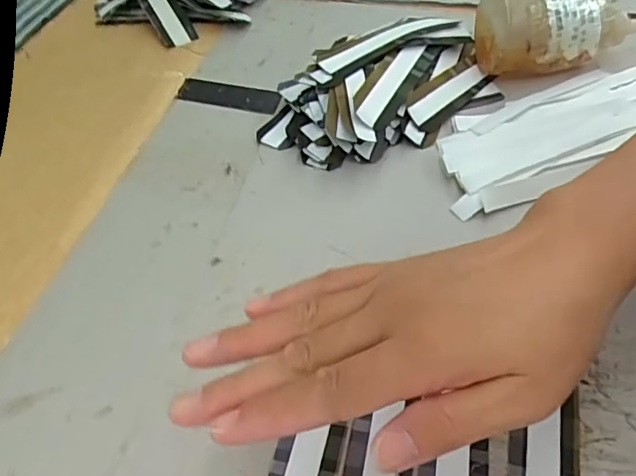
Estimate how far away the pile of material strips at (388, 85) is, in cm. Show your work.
Endpoints: (259, 145), (486, 74)
Physical span ≈ 18.8 cm
Span in the image = sqrt((486 - 259)^2 + (145 - 74)^2) = 238 px
Focal length ≈ 550 px
Depth = focal length * physical span / span in the image = 550 * 18.8 / 238 = 43.4 cm
